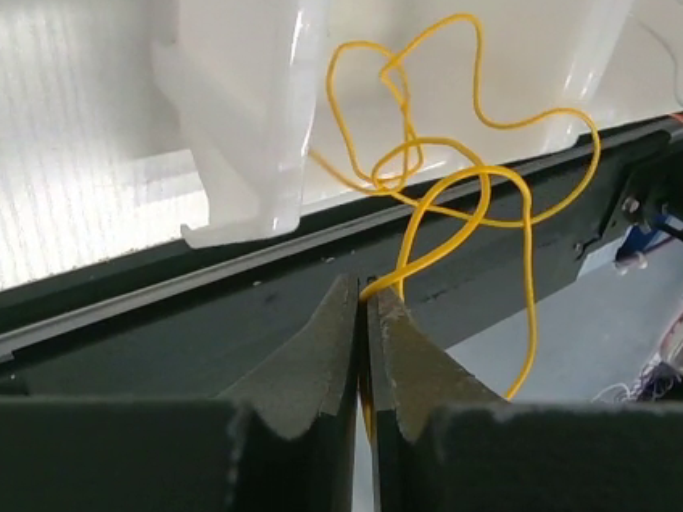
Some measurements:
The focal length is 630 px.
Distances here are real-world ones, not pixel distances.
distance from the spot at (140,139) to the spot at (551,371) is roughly 0.54 m
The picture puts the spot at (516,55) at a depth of 0.21 m.
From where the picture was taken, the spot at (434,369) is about 0.09 m away.
